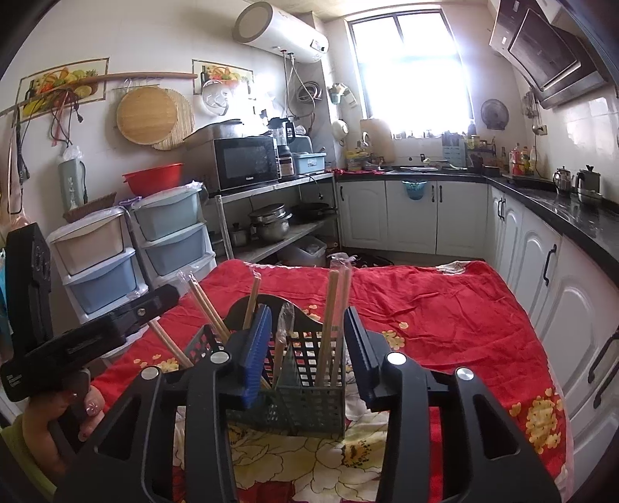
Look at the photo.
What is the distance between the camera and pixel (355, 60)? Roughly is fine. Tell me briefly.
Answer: The distance between the lens and pixel (355, 60) is 1895 millimeters.
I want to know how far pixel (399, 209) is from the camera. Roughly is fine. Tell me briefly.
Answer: Looking through the camera, pixel (399, 209) is about 1753 millimeters away.
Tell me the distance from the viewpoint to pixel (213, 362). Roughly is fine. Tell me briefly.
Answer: Pixel (213, 362) appears at a camera distance of 75 millimeters.
